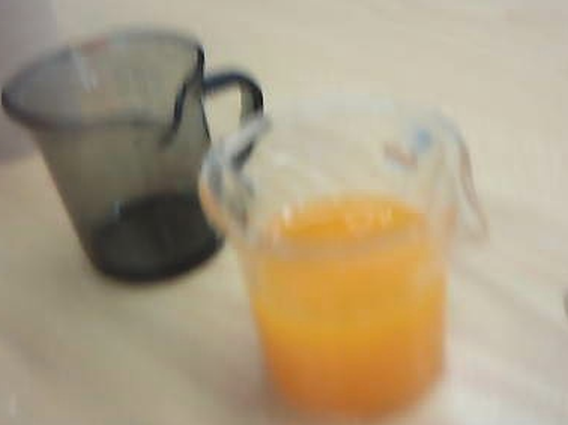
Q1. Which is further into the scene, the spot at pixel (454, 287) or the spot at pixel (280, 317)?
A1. The spot at pixel (454, 287)

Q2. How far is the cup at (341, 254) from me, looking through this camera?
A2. 14 cm

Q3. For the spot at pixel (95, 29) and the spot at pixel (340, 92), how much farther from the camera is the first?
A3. 9 cm

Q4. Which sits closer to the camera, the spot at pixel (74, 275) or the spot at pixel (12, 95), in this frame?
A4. The spot at pixel (12, 95)

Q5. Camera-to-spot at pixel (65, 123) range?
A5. 18 cm

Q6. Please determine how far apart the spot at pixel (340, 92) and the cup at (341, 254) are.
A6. 18 cm

